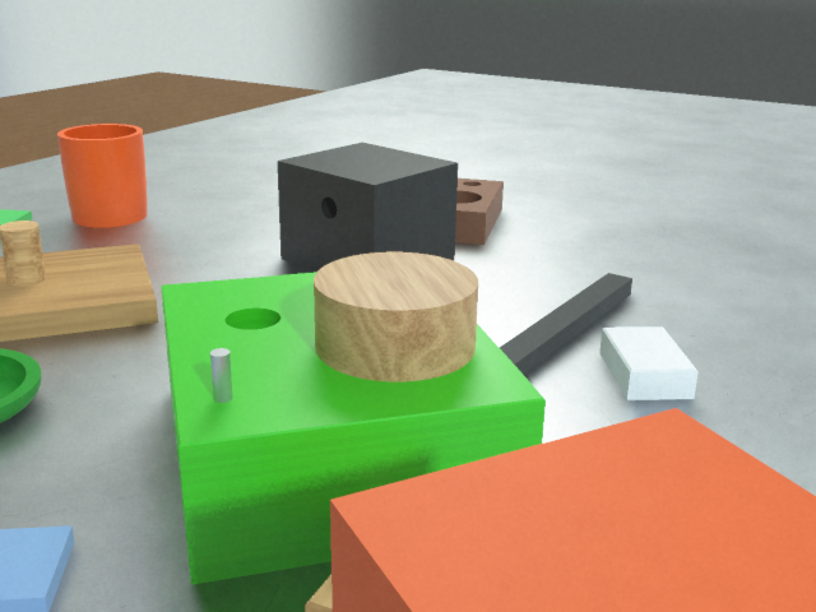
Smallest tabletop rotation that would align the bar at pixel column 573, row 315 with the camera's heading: 34 deg
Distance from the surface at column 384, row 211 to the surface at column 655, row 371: 150 mm
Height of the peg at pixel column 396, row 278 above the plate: 21 mm
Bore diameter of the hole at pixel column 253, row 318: 18 mm
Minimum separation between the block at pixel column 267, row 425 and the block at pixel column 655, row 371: 62 mm
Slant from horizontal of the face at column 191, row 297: 0 deg
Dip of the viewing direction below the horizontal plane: 22 deg
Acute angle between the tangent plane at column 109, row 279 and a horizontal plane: 0 deg
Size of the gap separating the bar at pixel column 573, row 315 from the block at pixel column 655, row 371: 16 mm
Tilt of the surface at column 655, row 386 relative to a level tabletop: 90 deg
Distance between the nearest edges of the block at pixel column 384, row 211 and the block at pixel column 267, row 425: 78 mm
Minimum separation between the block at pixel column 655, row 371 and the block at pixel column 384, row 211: 113 mm
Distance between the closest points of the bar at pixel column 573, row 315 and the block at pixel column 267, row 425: 9 mm
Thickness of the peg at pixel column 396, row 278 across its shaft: 48 mm
